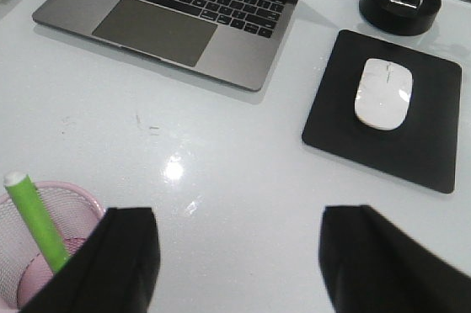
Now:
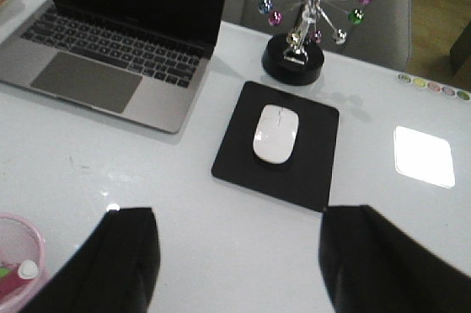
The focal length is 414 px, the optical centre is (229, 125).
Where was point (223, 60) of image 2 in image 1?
[311, 5]
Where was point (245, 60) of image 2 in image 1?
[338, 5]
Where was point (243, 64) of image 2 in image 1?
[336, 10]
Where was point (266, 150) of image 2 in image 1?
[372, 113]
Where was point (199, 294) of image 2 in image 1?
[292, 290]
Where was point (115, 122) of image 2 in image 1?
[186, 77]
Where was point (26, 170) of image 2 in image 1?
[88, 129]
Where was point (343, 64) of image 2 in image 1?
[461, 10]
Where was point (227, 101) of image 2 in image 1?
[318, 54]
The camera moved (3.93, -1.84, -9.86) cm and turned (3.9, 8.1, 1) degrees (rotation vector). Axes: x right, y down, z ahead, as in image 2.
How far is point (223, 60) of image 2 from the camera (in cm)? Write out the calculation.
Match in image 1: (311, 5)
Lens distortion: small
Without the rotation = (311, 5) rotated by (-3.9, -8.1, -1) degrees = (249, 36)
Shift in x = 249 - 223 = 26 px
Pixels from centre = 249 - 229 = 20 px
Depth = (focal length × move right - pixels from centre × move ahead) / shift = (414 × 3.93 - 20 × (-9.86)) / 26 = (1627.02 - (-197.2)) / 26 = 1824.22 / 26 = 70.2 cm
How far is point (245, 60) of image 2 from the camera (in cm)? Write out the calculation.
Match in image 1: (338, 5)
Lens distortion: small
Without the rotation = (338, 5) rotated by (-3.9, -8.1, -1) degrees = (274, 36)
Shift in x = 274 - 245 = 29 px
Pixels from centre = 274 - 229 = 45 px
Depth = (focal length × move right - pixels from centre × move ahead) / shift = (414 × 3.93 - 45 × (-9.86)) / 29 = (1627.02 - (-443.7)) / 29 = 2070.72 / 29 = 71.4 cm
